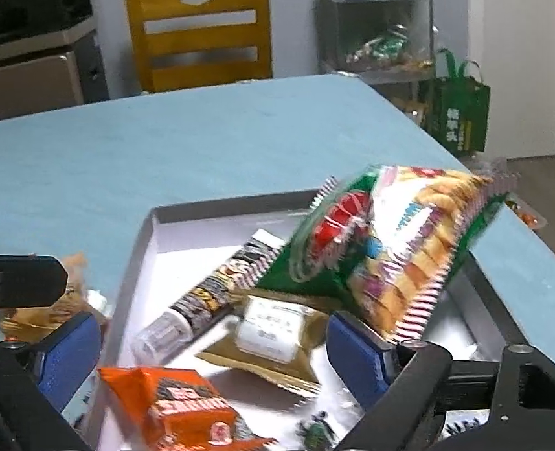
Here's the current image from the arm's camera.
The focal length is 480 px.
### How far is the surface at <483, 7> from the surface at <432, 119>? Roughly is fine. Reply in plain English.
approx 49 cm

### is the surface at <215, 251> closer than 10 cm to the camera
Nope.

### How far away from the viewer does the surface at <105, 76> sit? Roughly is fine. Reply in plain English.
The depth is 147 cm.

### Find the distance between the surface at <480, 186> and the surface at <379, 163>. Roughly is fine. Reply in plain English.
They're about 23 cm apart.

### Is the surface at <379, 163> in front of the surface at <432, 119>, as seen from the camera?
Yep.

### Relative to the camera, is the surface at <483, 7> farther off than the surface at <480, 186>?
Yep.

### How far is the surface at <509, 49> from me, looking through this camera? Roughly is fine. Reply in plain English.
Looks like 174 cm.

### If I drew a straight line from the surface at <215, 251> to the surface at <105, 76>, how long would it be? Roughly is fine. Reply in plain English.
About 134 cm.

